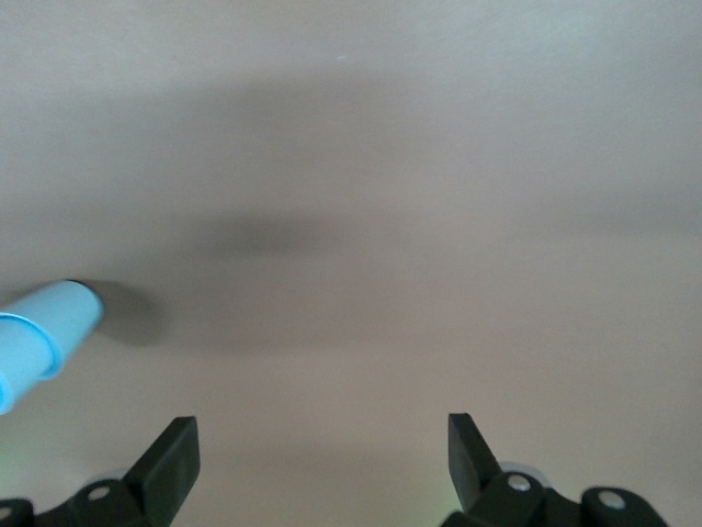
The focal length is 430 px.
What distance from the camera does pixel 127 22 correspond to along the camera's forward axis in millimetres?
338

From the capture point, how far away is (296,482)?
569mm

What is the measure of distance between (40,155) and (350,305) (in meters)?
0.327

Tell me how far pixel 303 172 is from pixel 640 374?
40.8cm

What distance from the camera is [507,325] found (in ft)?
1.423

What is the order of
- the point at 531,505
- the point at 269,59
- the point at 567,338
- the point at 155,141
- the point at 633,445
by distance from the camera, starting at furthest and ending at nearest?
the point at 633,445
the point at 567,338
the point at 155,141
the point at 269,59
the point at 531,505

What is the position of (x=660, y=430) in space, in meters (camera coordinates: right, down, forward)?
(0.350, 0.189, 0.479)

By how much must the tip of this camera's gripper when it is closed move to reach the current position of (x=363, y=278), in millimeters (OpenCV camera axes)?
(21, -47, 260)

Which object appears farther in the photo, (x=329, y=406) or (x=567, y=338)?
(x=329, y=406)

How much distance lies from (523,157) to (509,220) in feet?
0.186

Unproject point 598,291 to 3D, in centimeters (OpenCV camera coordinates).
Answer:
(23.7, 2.5, 40.8)

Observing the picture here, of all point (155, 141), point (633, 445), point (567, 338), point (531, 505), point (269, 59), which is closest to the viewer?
point (531, 505)

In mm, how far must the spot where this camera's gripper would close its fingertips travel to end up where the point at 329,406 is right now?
358

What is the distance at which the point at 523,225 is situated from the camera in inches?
15.18

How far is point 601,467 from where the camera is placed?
0.512 meters

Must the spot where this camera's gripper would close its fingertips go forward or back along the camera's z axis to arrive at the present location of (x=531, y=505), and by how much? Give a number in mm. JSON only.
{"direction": "back", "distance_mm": 68}

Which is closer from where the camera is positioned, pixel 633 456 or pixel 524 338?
pixel 524 338

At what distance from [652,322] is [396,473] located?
1.136 ft

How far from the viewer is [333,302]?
1.441 ft

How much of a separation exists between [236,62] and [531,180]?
268 mm

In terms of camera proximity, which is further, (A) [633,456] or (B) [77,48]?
(A) [633,456]

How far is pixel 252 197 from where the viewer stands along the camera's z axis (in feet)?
1.295

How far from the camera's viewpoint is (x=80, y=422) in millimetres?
544

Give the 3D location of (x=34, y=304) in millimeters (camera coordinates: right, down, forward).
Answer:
(-295, 36, 388)

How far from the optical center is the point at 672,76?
12.74 inches

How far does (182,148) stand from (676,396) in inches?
22.30

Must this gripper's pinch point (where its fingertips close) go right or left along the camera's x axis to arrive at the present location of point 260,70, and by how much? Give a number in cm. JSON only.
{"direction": "left", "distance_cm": 6.6}
